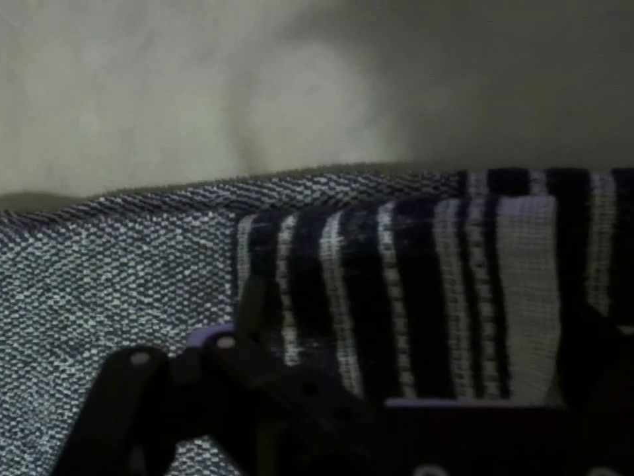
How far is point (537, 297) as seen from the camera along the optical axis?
0.134 m

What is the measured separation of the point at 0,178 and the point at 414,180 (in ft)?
0.768

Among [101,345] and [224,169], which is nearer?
[101,345]

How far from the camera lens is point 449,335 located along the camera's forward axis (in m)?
0.150

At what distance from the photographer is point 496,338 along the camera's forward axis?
143mm

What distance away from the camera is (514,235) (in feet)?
0.439

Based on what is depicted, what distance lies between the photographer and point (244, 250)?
0.600ft

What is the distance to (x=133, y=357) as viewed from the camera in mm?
105

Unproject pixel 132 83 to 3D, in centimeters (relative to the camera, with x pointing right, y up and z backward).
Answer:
(-9.4, 7.9, -24.7)

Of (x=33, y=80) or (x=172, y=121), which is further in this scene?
(x=33, y=80)

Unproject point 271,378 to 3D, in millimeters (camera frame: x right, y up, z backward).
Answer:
(-9, -27, -94)

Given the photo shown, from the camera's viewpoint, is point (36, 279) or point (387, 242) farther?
point (36, 279)

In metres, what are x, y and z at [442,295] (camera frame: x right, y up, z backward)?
(0.039, -0.018, -0.149)

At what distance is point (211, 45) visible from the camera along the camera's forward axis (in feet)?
0.765

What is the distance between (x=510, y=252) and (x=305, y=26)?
143 millimetres

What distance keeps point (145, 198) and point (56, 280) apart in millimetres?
52

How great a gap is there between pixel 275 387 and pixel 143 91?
0.658 ft

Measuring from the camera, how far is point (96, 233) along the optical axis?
0.197 metres

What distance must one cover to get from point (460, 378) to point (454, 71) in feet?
0.399

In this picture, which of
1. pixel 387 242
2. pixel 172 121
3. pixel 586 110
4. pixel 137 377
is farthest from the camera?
pixel 172 121

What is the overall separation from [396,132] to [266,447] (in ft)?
0.473

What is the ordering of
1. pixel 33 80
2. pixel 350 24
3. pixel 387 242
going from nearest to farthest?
pixel 387 242, pixel 350 24, pixel 33 80

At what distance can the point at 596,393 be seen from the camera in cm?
9.0
